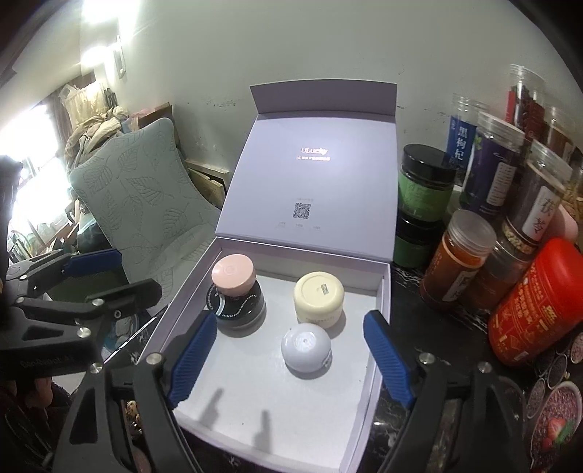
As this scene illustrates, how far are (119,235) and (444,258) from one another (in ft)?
2.819

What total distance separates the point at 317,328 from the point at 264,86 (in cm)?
34.9

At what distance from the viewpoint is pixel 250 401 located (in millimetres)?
193

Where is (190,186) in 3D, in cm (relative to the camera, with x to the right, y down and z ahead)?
(-39.4, -26.1, 79.8)

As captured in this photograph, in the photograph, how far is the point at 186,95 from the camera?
0.652 m

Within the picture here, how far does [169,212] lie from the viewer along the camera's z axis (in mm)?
734

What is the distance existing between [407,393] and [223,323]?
0.215 meters

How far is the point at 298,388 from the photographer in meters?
0.201

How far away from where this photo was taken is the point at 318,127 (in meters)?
0.291

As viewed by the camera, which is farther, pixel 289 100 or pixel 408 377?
pixel 289 100

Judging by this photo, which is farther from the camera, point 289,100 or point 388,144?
point 289,100

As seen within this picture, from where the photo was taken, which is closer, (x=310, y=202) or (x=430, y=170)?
(x=430, y=170)

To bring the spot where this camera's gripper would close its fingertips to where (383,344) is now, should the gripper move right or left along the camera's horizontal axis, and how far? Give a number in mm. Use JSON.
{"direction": "right", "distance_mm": 42}

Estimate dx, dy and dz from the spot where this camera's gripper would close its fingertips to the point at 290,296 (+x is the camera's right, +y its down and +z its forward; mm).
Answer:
(0, 20, 152)

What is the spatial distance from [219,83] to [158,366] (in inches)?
28.64

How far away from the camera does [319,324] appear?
0.738ft

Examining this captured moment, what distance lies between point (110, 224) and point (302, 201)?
703 millimetres

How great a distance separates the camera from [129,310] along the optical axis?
10.4 centimetres

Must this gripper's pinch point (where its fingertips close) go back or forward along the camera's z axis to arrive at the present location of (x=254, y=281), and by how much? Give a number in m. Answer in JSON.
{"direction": "forward", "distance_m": 0.125}

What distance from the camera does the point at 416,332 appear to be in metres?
0.228

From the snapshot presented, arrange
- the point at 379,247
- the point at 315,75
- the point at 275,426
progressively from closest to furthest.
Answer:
the point at 275,426 → the point at 379,247 → the point at 315,75

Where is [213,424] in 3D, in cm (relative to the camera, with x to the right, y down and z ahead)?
(-8.1, 18.2, 17.4)

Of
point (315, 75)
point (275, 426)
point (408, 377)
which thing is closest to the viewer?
point (408, 377)

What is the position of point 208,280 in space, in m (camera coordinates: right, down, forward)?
(-0.108, 0.038, 0.284)

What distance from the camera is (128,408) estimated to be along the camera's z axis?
0.149m

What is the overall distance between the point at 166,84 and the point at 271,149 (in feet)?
2.985

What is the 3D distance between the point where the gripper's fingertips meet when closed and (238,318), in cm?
12.2
